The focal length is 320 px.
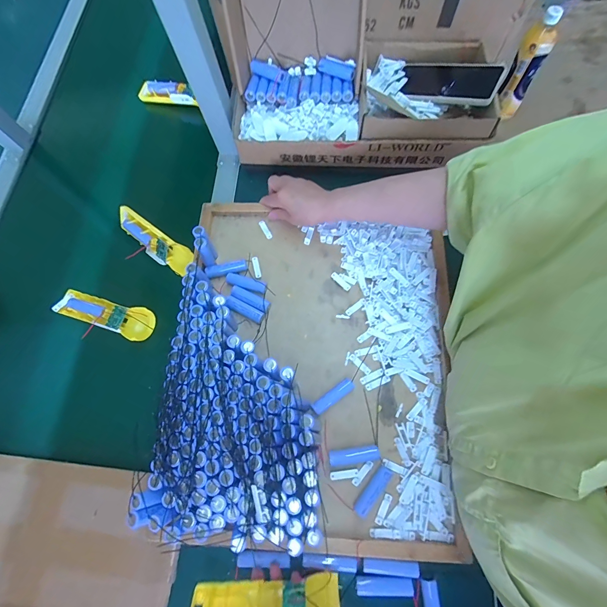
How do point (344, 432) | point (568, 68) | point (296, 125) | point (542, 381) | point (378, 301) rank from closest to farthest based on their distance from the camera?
point (542, 381)
point (344, 432)
point (378, 301)
point (296, 125)
point (568, 68)

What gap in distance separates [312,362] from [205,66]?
449 millimetres

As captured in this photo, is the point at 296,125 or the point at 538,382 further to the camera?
the point at 296,125

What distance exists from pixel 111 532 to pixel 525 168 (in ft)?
1.962

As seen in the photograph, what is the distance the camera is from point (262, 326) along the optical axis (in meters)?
0.491

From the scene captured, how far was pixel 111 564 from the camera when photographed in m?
0.391

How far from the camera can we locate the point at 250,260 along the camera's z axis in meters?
0.532

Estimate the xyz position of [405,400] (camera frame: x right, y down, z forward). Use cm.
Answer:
(14.4, 13.7, 45.0)

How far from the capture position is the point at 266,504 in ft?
1.160

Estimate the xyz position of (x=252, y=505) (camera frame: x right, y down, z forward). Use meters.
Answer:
(-0.058, 0.227, 0.352)

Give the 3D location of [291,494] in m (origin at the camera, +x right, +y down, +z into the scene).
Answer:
(-0.013, 0.218, 0.359)

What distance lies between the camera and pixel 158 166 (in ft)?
2.740

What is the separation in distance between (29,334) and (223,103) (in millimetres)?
548

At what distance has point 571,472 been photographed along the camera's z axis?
0.204 meters

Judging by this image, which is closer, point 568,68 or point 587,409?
point 587,409

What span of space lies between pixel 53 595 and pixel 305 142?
0.702 meters

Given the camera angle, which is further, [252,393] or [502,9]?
[502,9]

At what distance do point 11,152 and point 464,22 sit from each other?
848 millimetres

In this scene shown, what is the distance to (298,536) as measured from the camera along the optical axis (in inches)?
13.60

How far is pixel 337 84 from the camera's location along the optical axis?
558 mm

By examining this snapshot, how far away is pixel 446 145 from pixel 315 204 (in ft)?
0.733

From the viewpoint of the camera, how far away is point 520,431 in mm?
256

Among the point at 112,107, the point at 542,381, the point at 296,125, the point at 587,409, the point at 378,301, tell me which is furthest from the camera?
the point at 112,107
